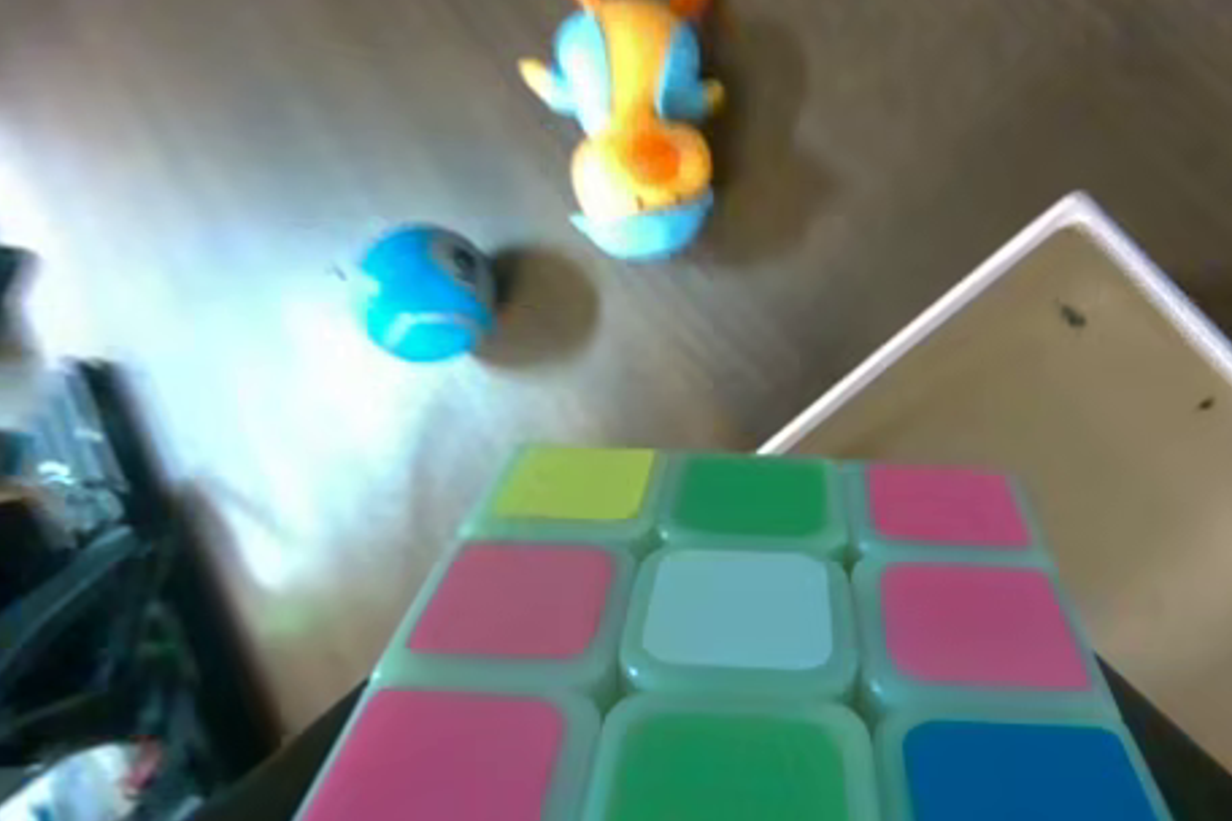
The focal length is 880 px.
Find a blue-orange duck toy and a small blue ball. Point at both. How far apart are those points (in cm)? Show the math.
Blue-orange duck toy: pixel (625, 85), depth: about 33.1 cm
Small blue ball: pixel (422, 279), depth: about 36.7 cm
Gap across the image: about 11.3 cm
Depth gap = 36.7 - 33.1 = 3.6 cm
Distance = sqrt(gap across the image^2 + depth gap^2) = sqrt(11.3^2 + 3.6^2) = 11.9 cm
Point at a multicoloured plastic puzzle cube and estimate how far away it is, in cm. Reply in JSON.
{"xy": [733, 649], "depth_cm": 7.2}
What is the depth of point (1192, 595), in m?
0.267
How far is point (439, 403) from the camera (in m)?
0.421
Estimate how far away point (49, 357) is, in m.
0.592
